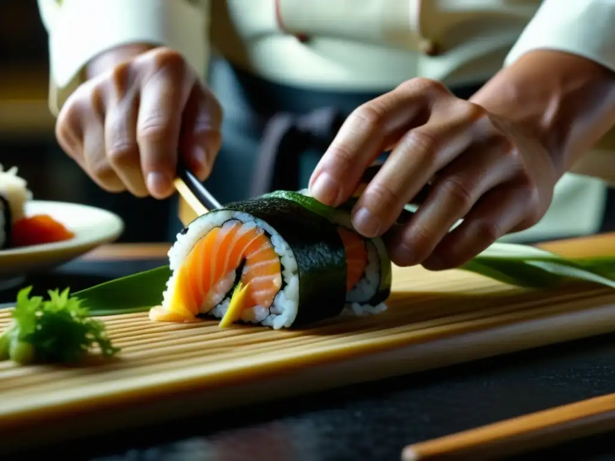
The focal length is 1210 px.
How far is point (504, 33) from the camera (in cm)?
86.9
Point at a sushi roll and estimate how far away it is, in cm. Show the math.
Position in the image: (271, 267)
Edges: (172, 269), (389, 263)
Apparent span = sqrt((389 - 172)^2 + (269 - 263)^2) = 217 px
Actual span: about 11.0 cm
Depth = focal length * actual span / apparent span = 1210 * 11.0 / 217 = 61.3 cm
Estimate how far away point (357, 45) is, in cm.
91.2
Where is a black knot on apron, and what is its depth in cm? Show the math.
Position in the image: (290, 147)
Edges: (250, 195), (329, 108)
Apparent span = sqrt((329 - 250)^2 + (195 - 108)^2) = 118 px
Actual span: about 8.9 cm
Depth = focal length * actual span / apparent span = 1210 * 8.9 / 118 = 91.3 cm
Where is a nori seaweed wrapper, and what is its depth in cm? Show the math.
Position in the image: (307, 254)
Edges: (272, 197), (340, 313)
Apparent span = sqrt((340 - 272)^2 + (313 - 197)^2) = 134 px
Actual span: about 6.7 cm
Depth = focal length * actual span / apparent span = 1210 * 6.7 / 134 = 60.5 cm
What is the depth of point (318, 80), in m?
0.935
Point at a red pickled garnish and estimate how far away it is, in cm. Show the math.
Position in the image: (38, 231)
Edges: (10, 233), (73, 233)
Apparent span = 73 - 10 = 63 px
Actual span: about 3.9 cm
Depth = focal length * actual span / apparent span = 1210 * 3.9 / 63 = 74.9 cm
